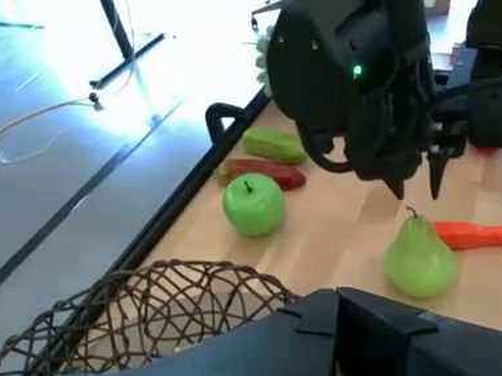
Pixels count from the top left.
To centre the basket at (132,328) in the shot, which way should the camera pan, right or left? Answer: left
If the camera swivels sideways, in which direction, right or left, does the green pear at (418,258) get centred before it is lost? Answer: right
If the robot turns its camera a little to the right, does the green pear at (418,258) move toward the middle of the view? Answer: yes
